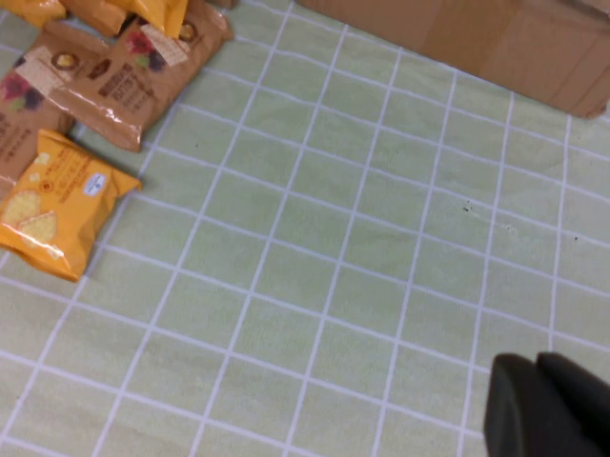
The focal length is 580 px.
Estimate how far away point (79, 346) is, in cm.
33.7
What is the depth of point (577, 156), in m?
0.467
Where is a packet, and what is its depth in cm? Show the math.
Location: (60, 204)
Edge pixels: (28, 263), (92, 155)
Apparent span = √((92 − 28)² + (263 − 155)²) = 126 px
Actual span ≈ 7.6 cm
Distance = focal length × actual span / apparent span = 580 × 7.6 / 126 = 35.0 cm
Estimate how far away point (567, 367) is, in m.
0.107
